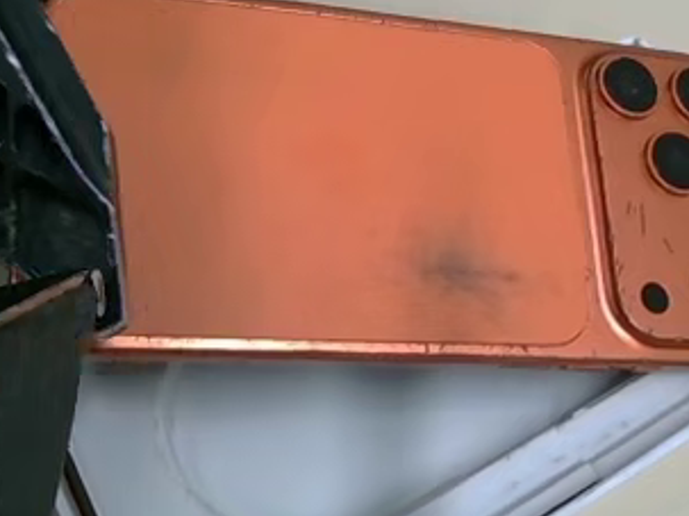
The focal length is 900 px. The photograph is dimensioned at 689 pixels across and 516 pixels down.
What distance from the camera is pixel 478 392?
0.660 ft

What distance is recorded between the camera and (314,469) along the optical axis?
0.632 feet

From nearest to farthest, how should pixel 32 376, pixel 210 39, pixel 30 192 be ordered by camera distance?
pixel 32 376 → pixel 30 192 → pixel 210 39

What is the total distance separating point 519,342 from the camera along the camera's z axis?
0.582ft

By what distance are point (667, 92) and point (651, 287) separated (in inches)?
1.98

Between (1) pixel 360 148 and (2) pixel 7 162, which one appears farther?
(1) pixel 360 148

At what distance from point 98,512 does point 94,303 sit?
3.85 inches

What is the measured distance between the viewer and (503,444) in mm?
198

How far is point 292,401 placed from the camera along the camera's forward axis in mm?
199

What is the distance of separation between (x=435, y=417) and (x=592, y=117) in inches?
2.97

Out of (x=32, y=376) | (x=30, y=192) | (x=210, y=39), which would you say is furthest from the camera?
(x=210, y=39)

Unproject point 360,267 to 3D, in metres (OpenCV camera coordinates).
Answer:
(0.003, 0.002, 0.171)

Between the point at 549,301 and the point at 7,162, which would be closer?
the point at 7,162

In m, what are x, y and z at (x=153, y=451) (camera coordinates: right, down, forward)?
(-0.040, 0.041, 0.192)

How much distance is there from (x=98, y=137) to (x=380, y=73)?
7.9cm

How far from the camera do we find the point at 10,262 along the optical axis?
0.113m

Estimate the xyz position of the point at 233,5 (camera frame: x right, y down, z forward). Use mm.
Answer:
(-22, -50, 174)

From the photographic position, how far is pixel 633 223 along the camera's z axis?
0.193 metres

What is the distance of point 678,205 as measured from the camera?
0.198 metres

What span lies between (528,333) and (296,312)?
0.048m

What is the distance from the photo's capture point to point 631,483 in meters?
0.196

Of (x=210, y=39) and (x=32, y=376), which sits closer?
(x=32, y=376)

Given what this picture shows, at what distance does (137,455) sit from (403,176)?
8.1 centimetres
